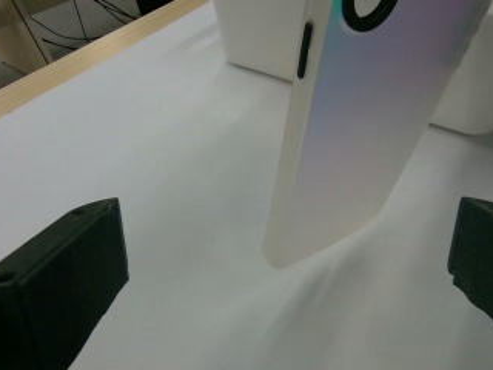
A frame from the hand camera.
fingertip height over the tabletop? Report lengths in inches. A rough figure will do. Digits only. 4
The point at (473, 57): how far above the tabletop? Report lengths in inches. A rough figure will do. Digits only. 3
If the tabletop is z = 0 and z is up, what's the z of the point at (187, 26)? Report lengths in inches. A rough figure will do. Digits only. 0
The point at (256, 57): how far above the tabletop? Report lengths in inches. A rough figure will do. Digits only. 1
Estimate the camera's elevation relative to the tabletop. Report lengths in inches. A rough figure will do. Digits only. 7
